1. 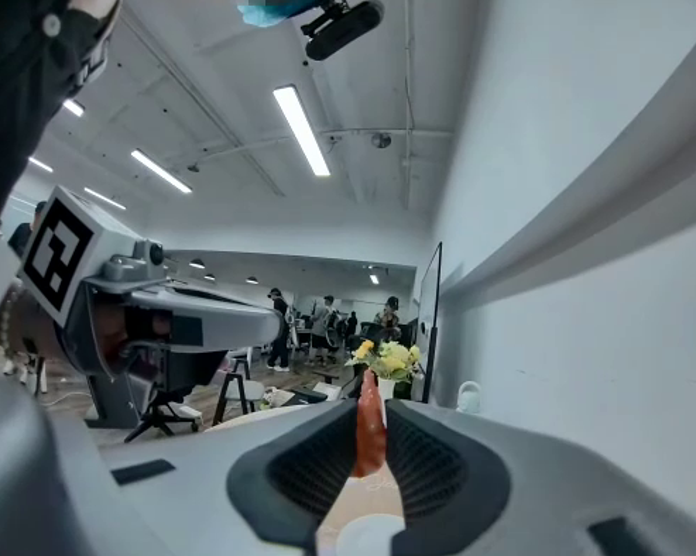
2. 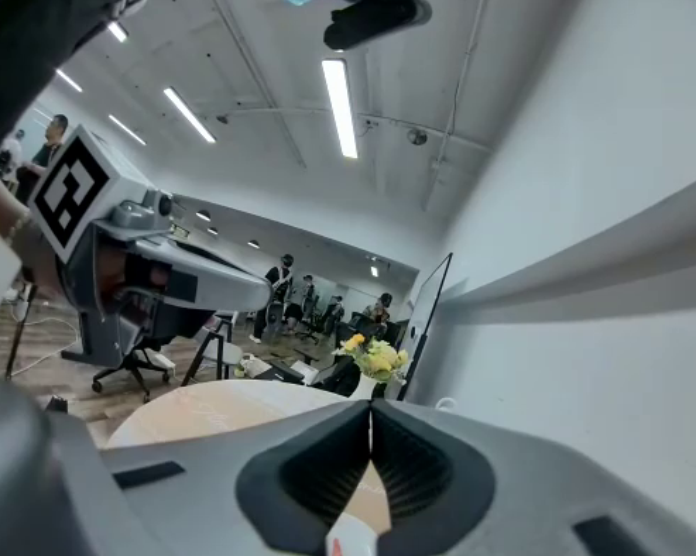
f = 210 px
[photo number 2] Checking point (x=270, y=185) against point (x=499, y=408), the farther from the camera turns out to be point (x=270, y=185).
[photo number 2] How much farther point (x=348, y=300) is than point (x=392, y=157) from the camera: 1.91 m.
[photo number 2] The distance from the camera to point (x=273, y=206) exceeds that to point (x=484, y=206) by 2.51 m.
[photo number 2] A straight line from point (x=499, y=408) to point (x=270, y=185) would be 4.61 m long.
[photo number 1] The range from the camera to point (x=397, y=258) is 3.27 m.
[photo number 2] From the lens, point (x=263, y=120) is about 3.13 m away.
